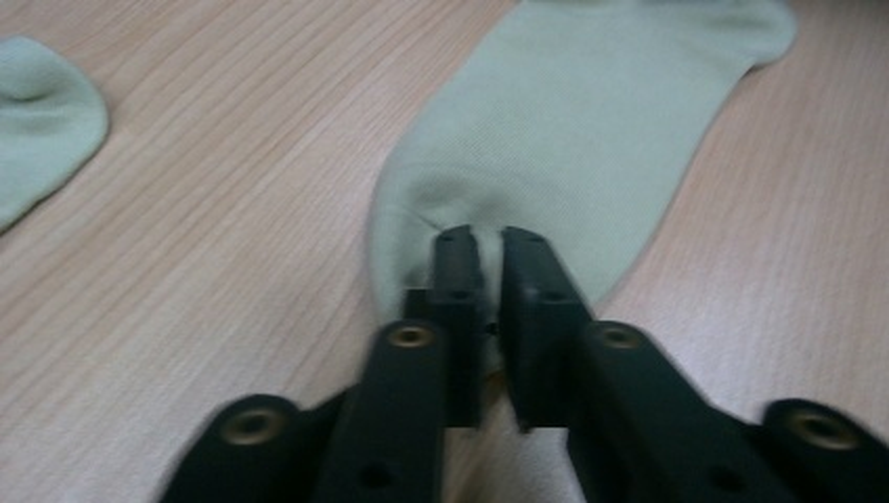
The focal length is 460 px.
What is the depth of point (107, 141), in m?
0.136
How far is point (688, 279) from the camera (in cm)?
11.7
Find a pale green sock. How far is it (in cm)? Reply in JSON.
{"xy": [548, 145], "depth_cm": 13.7}
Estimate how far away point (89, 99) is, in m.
0.135
